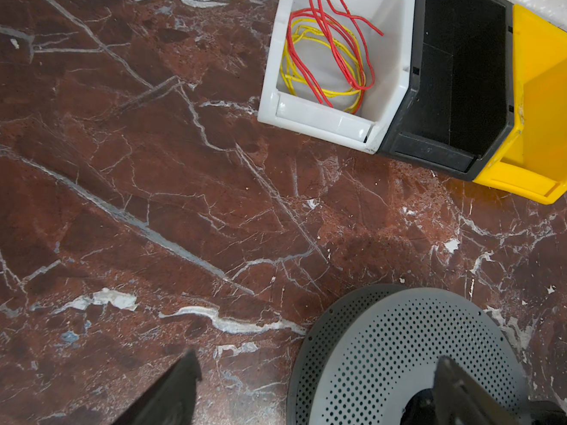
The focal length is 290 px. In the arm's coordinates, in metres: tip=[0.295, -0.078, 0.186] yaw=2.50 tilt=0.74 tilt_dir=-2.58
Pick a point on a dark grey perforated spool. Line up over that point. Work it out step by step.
Dark grey perforated spool: at (376, 354)
Going straight down, the gripper lands at: (251, 313)
Offset right in the image ≈ 0.086 m
Offset up in the image ≈ -0.025 m
Image right, in the arm's axes = (cos(yaw), sin(yaw)) = (cos(2.50), sin(2.50)) = (-0.801, 0.598)
Image up, in the arm's axes = (-sin(yaw), cos(yaw)) = (-0.598, -0.801)
Move = offset right × image right + offset up × image up = 0.086 × (-0.801, 0.598) + (-0.025) × (-0.598, -0.801) = (-0.054, 0.071) m
Goal = tip + move = (0.295, -0.078) + (-0.054, 0.071) = (0.241, -0.007) m
Length of the move = √((-0.054)² + 0.071²) = 0.089 m
Lined up already (within 0.02 m)? 0.089 ≥ 0.02, so no
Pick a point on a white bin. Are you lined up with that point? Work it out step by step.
White bin: at (323, 120)
Going straight down, the gripper lands at: (251, 313)
Offset right in the image ≈ 0.055 m
Offset up in the image ≈ 0.162 m
Image right, in the arm's axes = (cos(yaw), sin(yaw)) = (cos(2.50), sin(2.50)) = (-0.801, 0.598)
Image up, in the arm's axes = (-sin(yaw), cos(yaw)) = (-0.598, -0.801)
Move = offset right × image right + offset up × image up = 0.055 × (-0.801, 0.598) + 0.162 × (-0.598, -0.801) = (-0.141, -0.097) m
Goal = tip + move = (0.295, -0.078) + (-0.141, -0.097) = (0.154, -0.175) m
Length of the move = √((-0.141)² + (-0.097)²) = 0.171 m
Lined up (within 0.02 m)? 0.171 ≥ 0.02, so no
